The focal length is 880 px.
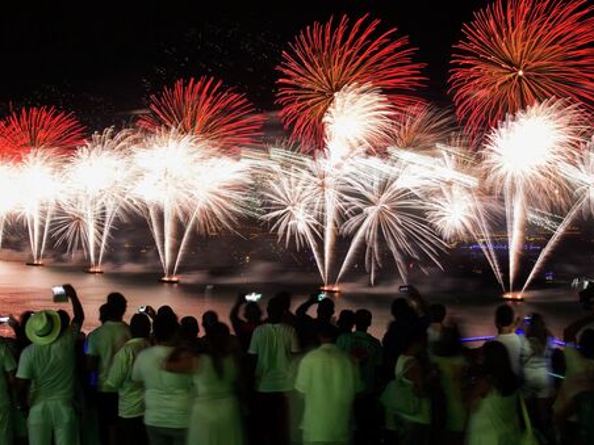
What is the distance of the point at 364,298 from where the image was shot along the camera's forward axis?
54.4m

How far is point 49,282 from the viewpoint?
201 ft

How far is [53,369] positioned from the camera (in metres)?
7.69

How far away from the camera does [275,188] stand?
52897 mm

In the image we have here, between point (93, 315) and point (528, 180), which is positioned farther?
point (528, 180)

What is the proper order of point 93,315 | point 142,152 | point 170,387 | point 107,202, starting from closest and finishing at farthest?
point 170,387
point 93,315
point 142,152
point 107,202

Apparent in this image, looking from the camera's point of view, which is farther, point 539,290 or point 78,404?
point 539,290

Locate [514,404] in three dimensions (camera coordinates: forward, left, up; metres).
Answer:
(6.62, -1.65, -1.38)

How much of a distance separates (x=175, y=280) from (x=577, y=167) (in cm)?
3232

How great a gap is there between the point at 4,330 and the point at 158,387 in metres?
21.4

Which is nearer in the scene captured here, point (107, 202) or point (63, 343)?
point (63, 343)

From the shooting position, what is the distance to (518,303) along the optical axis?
57433 mm

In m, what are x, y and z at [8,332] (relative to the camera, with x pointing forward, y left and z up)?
(25.71, 8.42, -3.22)

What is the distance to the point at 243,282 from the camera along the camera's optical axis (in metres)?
69.9

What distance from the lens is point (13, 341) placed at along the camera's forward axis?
9.10 meters

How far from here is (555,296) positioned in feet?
211

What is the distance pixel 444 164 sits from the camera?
43.2 metres

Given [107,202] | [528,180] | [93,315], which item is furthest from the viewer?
[107,202]

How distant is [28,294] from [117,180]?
13.1 metres

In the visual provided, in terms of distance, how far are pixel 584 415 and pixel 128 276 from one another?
6807 cm

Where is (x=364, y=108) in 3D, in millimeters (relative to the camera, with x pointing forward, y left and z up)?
(34561, -2672, 4514)

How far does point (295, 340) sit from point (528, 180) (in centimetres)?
3810

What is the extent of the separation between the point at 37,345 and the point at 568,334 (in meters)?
5.14
